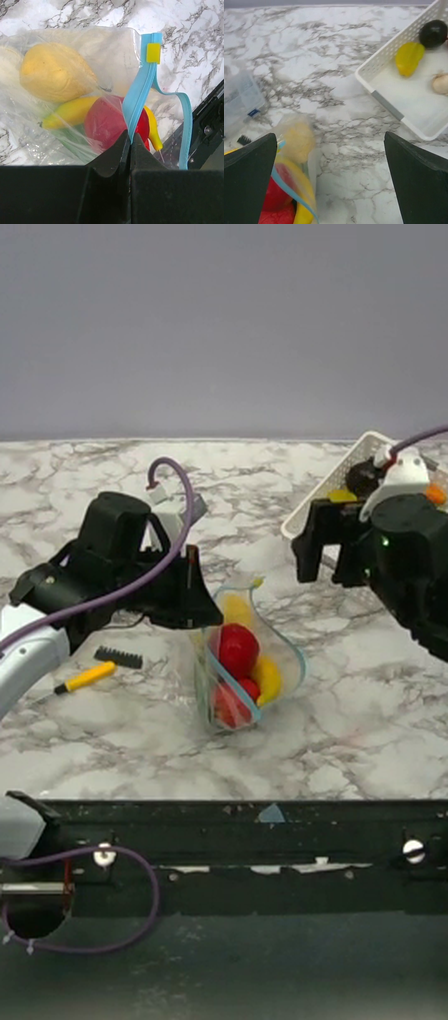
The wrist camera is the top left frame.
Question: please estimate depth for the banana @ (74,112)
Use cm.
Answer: 21.4

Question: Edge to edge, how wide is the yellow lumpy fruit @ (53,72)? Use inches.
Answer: 3.7

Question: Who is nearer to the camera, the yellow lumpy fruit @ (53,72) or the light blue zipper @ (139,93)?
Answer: light blue zipper

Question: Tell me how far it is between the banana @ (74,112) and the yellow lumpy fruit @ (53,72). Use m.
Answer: 0.051

